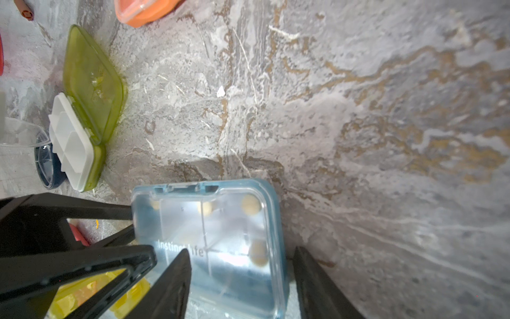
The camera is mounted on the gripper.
up/down move to align with the lime-green pillbox seen at column 91, row 91 (tool frame) - 2.5 in up.
the dark round pillbox seen at column 45, row 165 offset from the gripper tips along pointing direction - 5.9 in.
estimated depth of the lime-green pillbox seen at column 91, row 91 - 7.2 in.
the blue-grey pillbox seen at column 209, row 237 in-plane fingertip correction - 0.8 in left, 0.2 in up.
side shift to align with the dark round pillbox seen at column 45, row 165 - 10.8 in left.
